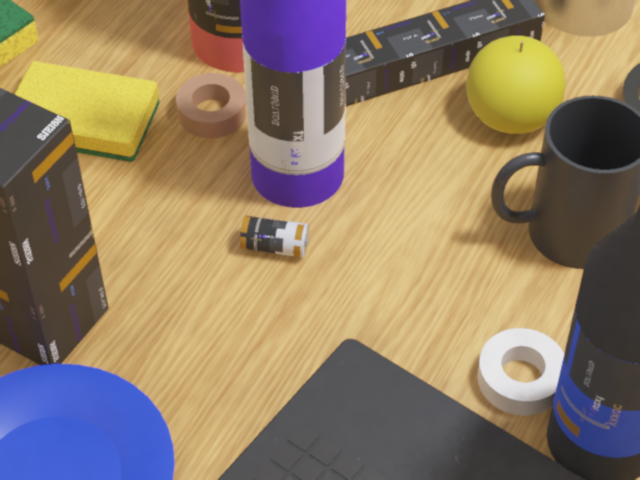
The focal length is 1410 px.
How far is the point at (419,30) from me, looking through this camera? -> about 1198 millimeters
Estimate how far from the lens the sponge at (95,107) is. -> about 1161 millimeters
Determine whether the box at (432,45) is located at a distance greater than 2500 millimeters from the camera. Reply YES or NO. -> NO
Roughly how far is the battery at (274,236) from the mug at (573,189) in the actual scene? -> about 228 millimeters
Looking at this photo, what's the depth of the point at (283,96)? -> about 1028 millimeters
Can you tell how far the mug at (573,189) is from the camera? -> about 1019 millimeters
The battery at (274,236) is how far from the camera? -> about 1077 millimeters
